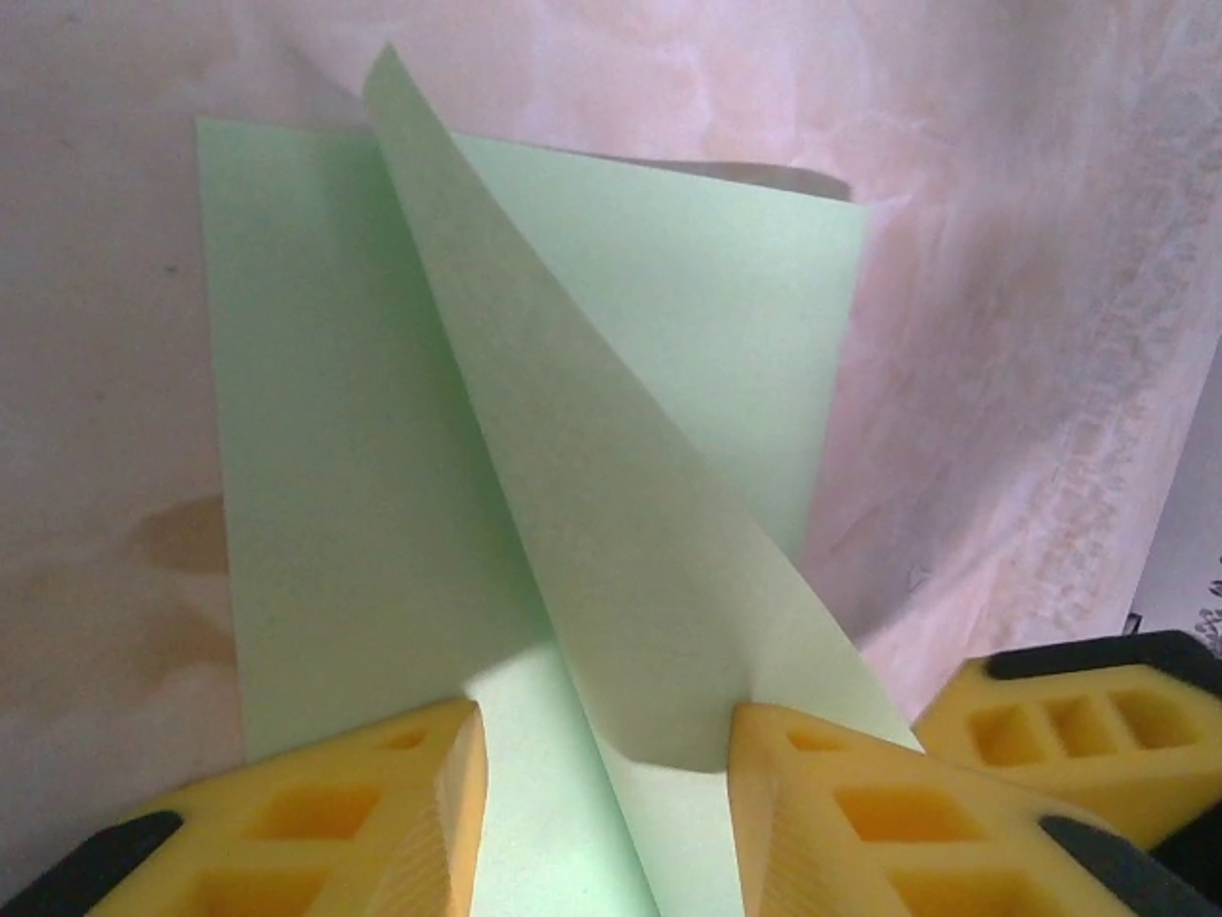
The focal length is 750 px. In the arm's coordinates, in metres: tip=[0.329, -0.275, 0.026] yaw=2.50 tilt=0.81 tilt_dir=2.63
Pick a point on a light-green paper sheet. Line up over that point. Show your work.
Light-green paper sheet: at (524, 381)
Spot straight below the gripper: (603, 738)
Gap right in the image ≈ -0.011 m
Gap up in the image ≈ 0.048 m
Image right, in the arm's axes = (cos(yaw), sin(yaw)) = (cos(2.50), sin(2.50)) = (-0.801, 0.598)
Image up, in the arm's axes = (-sin(yaw), cos(yaw)) = (-0.598, -0.801)
Move = gap right × image right + gap up × image up = -0.011 × (-0.801, 0.598) + 0.048 × (-0.598, -0.801) = (-0.020, -0.045) m
New position = tip + move = (0.329, -0.275) + (-0.020, -0.045) = (0.309, -0.320) m
Length of the move = √((-0.020)² + (-0.045)²) = 0.049 m
Lined up before moving (within 0.02 m)? 0.049 ≥ 0.02, so no
